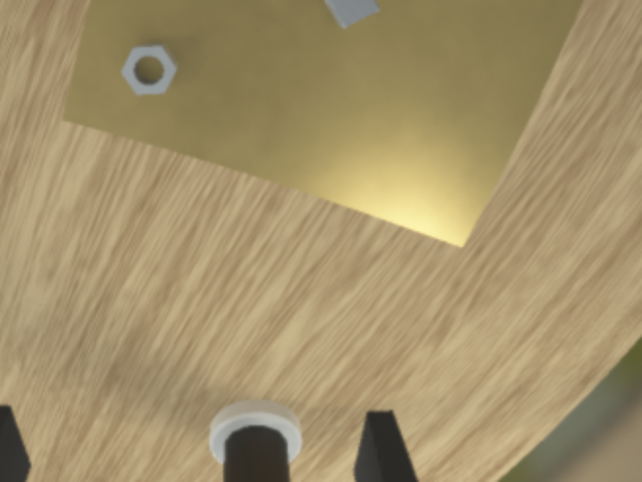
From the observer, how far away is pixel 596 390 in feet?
2.046

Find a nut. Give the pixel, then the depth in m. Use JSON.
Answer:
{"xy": [136, 75], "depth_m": 0.349}

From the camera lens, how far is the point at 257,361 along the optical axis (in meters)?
0.491

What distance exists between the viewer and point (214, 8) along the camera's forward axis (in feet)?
1.143

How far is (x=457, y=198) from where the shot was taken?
0.439 meters

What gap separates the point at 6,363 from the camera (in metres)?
0.460

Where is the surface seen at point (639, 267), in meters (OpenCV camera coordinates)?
(0.314, 0.021, 0.499)

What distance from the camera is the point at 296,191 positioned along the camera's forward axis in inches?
16.50

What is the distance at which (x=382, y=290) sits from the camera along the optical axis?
0.472 metres

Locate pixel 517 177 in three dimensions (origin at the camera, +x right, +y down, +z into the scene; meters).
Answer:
(0.159, -0.052, 0.437)

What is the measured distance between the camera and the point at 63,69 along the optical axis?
35.1 cm
